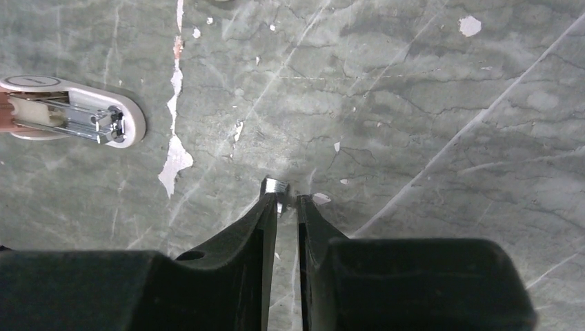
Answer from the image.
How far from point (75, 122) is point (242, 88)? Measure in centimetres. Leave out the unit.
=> 9
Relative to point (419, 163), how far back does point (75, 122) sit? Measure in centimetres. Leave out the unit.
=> 2
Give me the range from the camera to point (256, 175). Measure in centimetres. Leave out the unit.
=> 15
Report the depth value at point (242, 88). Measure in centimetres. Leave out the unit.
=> 14
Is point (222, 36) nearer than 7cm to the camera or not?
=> No
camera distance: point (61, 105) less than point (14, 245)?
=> Yes
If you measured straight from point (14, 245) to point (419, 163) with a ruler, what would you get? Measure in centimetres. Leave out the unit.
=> 30
